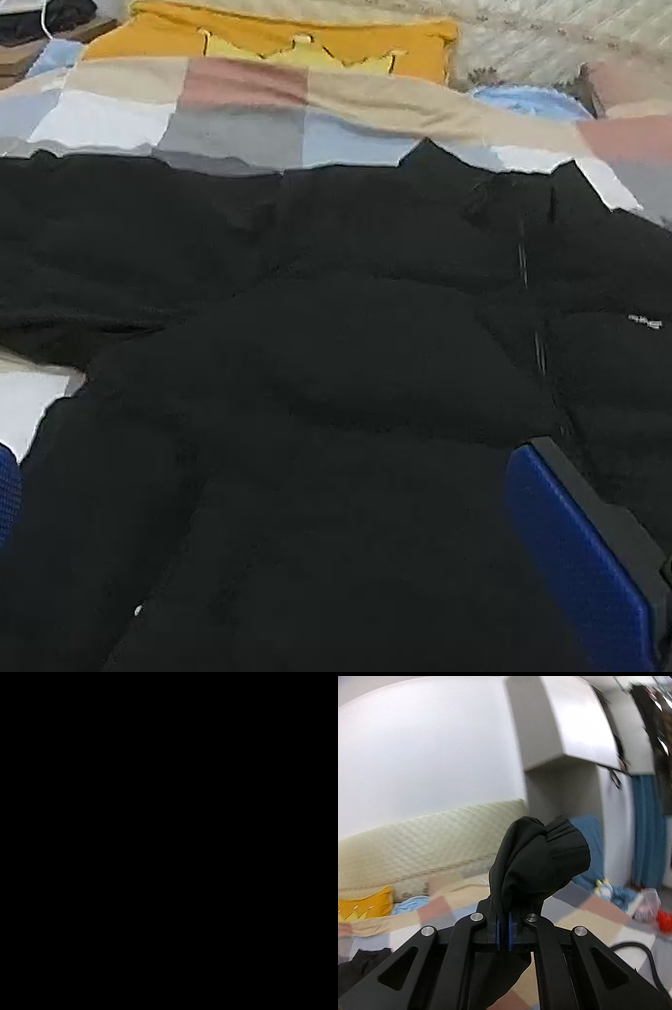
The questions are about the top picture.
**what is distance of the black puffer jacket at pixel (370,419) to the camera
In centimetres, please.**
32 cm

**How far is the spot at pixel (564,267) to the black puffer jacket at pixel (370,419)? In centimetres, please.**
26 cm

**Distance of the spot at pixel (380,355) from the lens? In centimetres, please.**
36 cm

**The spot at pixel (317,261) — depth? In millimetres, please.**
445 mm

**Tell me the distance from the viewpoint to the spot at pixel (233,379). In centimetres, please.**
34 cm

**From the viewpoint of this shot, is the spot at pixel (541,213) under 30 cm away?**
no

